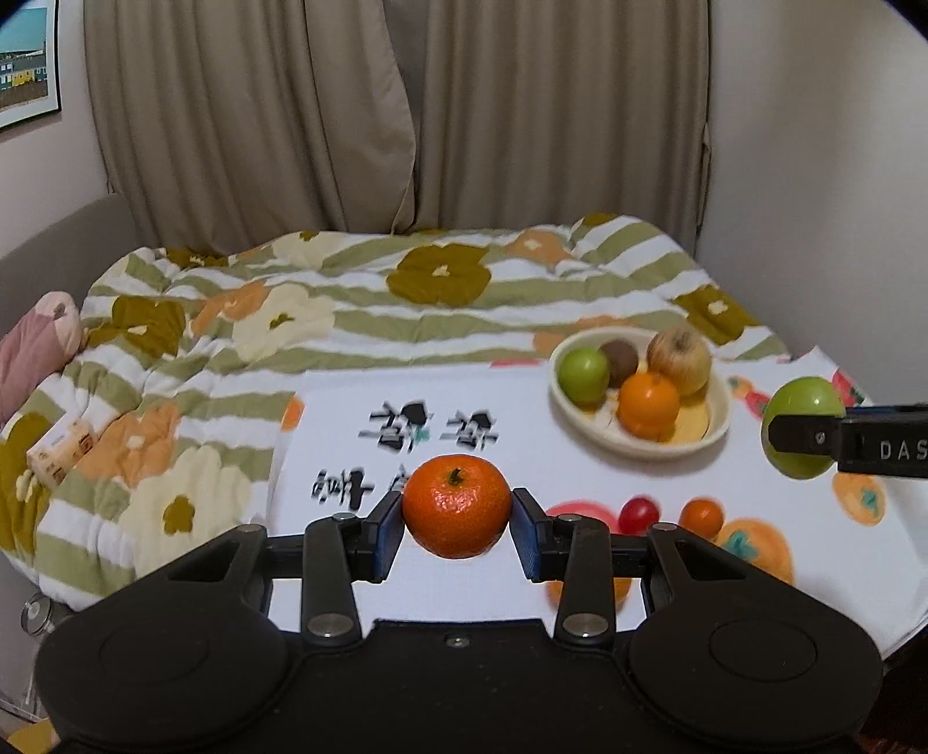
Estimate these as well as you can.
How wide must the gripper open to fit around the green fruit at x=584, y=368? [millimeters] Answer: 50 mm
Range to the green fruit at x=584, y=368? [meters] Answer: 0.399 m
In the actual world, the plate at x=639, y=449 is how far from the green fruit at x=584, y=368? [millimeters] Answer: 98 mm
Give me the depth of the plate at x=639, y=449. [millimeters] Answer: 341 mm
